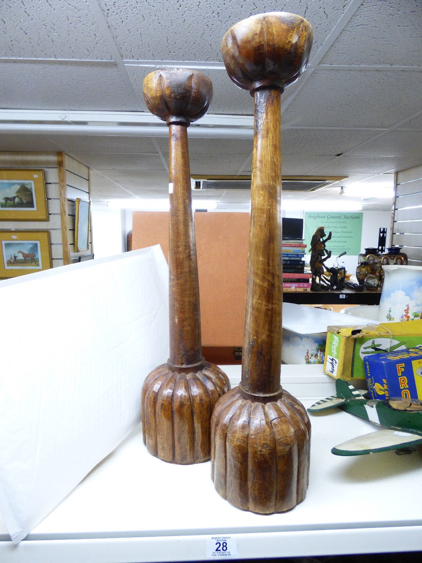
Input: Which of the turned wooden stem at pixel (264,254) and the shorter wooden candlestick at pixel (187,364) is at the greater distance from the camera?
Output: shorter wooden candlestick
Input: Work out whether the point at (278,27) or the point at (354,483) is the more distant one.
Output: point at (354,483)
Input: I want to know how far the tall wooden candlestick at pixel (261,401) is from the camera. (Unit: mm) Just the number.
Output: 612
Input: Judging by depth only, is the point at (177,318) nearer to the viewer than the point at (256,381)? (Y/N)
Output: N
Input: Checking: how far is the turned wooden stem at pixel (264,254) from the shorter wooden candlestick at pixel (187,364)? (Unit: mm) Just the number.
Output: 272
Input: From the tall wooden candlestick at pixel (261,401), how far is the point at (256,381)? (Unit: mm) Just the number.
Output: 32
